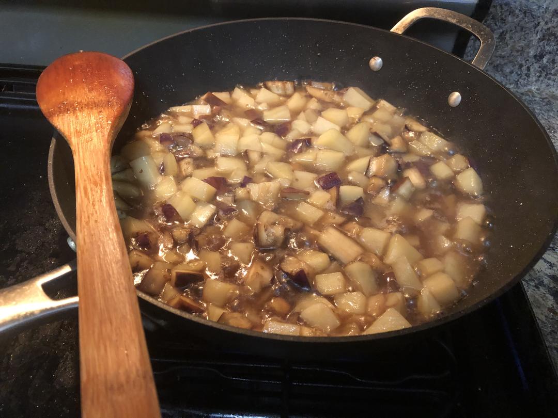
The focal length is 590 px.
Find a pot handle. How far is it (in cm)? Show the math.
Position in the image: (457, 20)
Opposite edges: (408, 14), (494, 45)
Apparent span = √((494 − 408)² + (45 − 14)²) = 91 px
True span ≈ 6.9 cm
Depth = focal length × true span ÷ apparent span = 590 × 6.9 ÷ 91 = 44.7 cm
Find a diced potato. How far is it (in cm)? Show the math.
Position in the image: (388, 322)
Opposite edges: (362, 333), (404, 318)
Apparent span = √((404 − 362)² + (333 − 318)²) = 45 px
True span ≈ 2.8 cm
Depth = focal length × true span ÷ apparent span = 590 × 2.8 ÷ 45 = 36.7 cm
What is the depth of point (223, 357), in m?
0.372
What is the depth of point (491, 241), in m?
0.438
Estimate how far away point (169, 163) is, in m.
0.461
